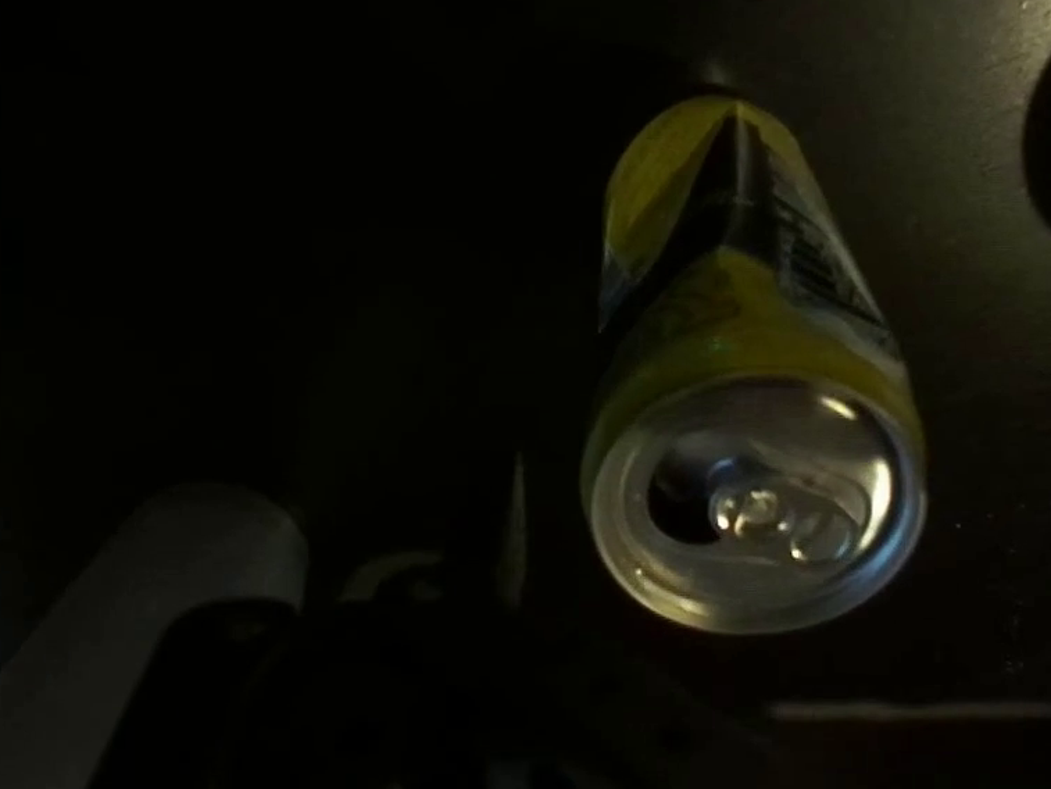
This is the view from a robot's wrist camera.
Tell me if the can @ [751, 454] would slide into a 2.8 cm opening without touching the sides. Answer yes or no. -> no
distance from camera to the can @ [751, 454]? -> 161 mm
